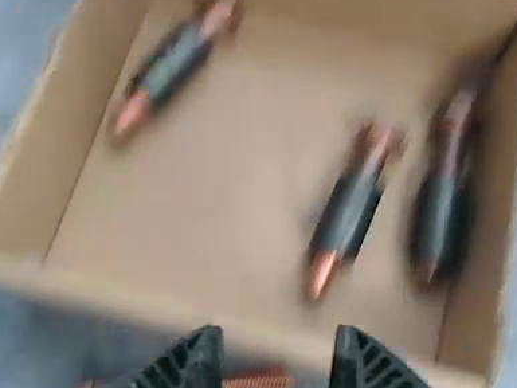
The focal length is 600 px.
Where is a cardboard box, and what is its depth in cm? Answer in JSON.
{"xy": [180, 231], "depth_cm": 23.2}
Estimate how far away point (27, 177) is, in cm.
19.7
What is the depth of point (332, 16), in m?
0.250
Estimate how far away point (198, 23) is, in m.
0.243
